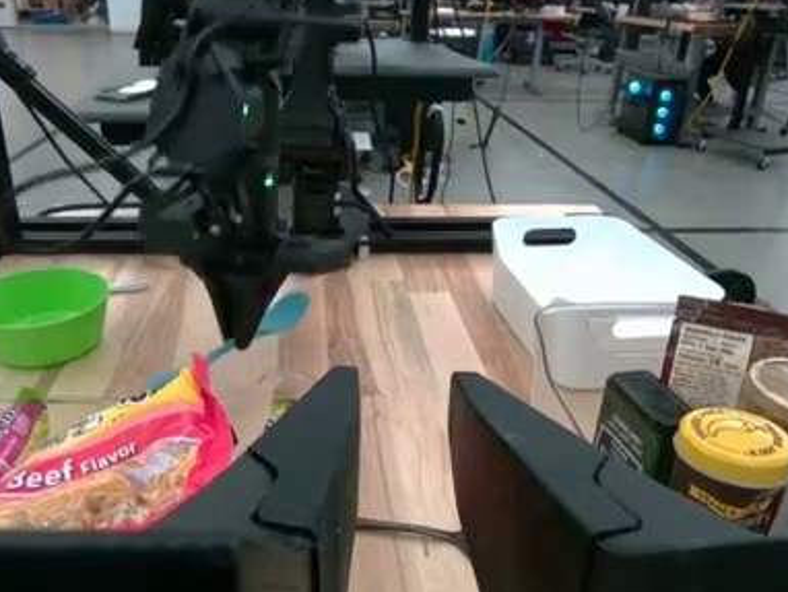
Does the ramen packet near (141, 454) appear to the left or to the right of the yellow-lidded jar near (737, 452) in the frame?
left
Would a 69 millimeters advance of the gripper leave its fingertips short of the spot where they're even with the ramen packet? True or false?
True.
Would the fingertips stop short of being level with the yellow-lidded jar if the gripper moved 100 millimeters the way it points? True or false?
True.
